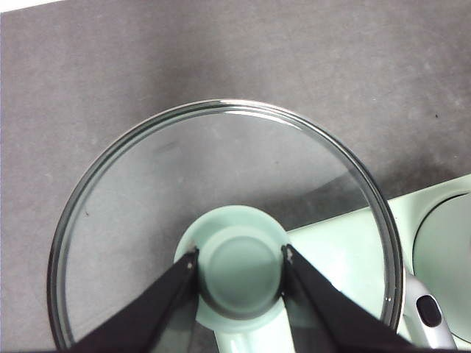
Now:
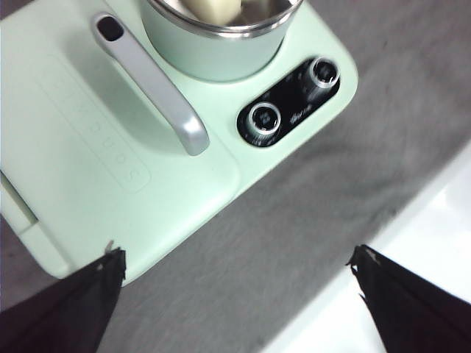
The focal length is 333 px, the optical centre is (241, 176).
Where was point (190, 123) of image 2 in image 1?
out of view
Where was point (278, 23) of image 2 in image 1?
out of view
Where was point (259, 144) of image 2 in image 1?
out of view
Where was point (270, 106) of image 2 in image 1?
out of view
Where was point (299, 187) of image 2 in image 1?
out of view
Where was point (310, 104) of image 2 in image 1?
out of view
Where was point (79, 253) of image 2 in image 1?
out of view
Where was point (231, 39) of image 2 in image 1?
out of view
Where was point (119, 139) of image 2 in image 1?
out of view
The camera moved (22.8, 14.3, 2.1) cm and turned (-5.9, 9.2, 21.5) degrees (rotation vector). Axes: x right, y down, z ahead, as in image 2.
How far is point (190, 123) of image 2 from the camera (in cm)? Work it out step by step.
Same point in image 1: out of view, so can't triangulate
Estimated depth ≈ 27.1 cm
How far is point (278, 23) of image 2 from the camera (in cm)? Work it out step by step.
Same point in image 1: out of view, so can't triangulate
Estimated depth ≈ 27.7 cm
